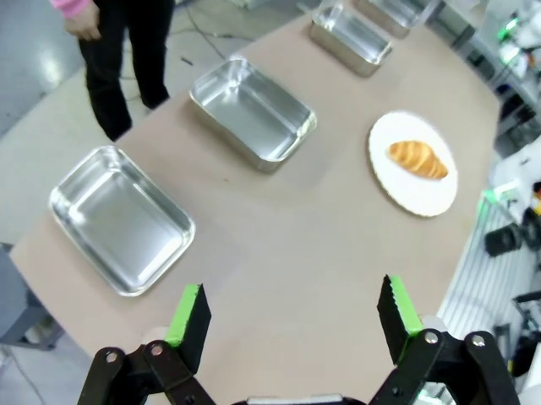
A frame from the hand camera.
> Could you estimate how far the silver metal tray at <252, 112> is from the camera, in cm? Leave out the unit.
50.5
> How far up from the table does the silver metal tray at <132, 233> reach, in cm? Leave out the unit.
4.6
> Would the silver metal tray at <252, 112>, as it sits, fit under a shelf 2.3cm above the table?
No
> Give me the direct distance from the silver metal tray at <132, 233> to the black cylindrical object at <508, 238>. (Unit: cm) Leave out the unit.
93.9
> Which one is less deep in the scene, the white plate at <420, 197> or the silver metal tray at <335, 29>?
white plate
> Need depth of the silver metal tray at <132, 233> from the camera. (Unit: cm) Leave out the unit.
39.3
